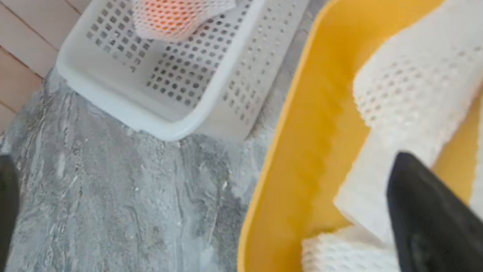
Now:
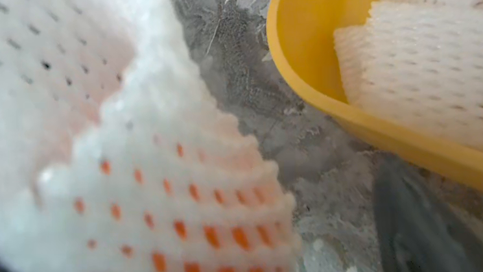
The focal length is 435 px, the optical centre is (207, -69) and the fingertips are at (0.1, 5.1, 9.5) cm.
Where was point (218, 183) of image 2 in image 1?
out of view
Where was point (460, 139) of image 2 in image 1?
out of view
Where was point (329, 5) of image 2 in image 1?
[298, 213]
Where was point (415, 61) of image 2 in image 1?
out of view
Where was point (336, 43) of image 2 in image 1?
[303, 256]
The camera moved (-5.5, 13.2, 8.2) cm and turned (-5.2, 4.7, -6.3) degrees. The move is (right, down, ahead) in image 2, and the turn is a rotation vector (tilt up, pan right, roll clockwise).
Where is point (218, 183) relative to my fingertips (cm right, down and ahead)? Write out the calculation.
In image 1: out of view, so can't triangulate
Estimated depth ≈ 7.8 cm
Right of the camera ≈ 0.2 cm
Down from the camera ≈ 4.2 cm
From the fingertips = (right, down, depth) - fingertips = (0.2, 4.2, 7.8) - (0.1, 5.1, 9.5) = (0.1, -0.9, -1.7) cm
Would the fingertips close on that exact spot? maybe
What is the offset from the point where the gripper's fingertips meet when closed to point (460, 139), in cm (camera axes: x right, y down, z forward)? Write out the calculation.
In image 1: out of view, so can't triangulate
Estimated depth ≈ 18.6 cm
Right of the camera ≈ 10.9 cm
Down from the camera ≈ 8.3 cm
From the fingertips = (right, down, depth) - fingertips = (10.9, 8.3, 18.6) - (0.1, 5.1, 9.5) = (10.8, 3.2, 9.1) cm
Would the fingertips close on that exact spot? no
